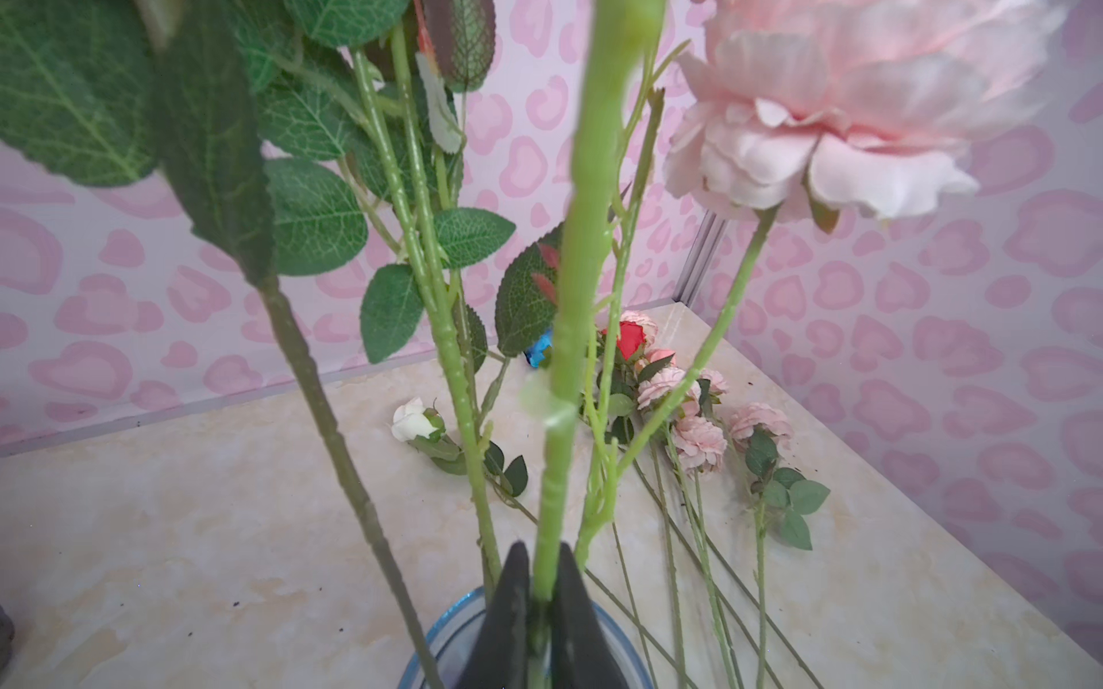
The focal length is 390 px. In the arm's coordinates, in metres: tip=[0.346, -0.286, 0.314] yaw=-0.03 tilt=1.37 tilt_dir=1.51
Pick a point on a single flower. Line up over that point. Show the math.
Single flower: at (411, 421)
Going straight down, the gripper lands at: (533, 567)
Offset right in the image ≈ -0.102 m
Offset up in the image ≈ 0.256 m
Image right, in the arm's axes = (cos(yaw), sin(yaw)) = (cos(-0.03), sin(-0.03)) = (1.000, -0.030)
Image up, in the arm's axes = (-sin(yaw), cos(yaw)) = (0.030, 1.000)
Move = offset right · image right + offset up · image up = -0.102 · (1.000, -0.030) + 0.256 · (0.030, 1.000) = (-0.094, 0.259) m
Goal = tip + move = (0.346, -0.286) + (-0.094, 0.259) = (0.252, -0.027) m
Distance to move = √((-0.094)² + 0.259²) = 0.276 m
Lined up already (within 0.02 m)? 0.276 ≥ 0.02, so no
